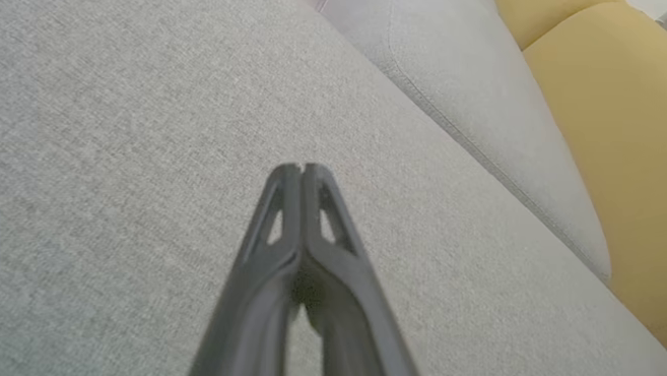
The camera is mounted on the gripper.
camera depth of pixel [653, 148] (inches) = 39.0
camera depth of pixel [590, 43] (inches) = 54.9
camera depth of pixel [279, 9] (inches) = 13.8
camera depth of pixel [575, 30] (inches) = 59.2
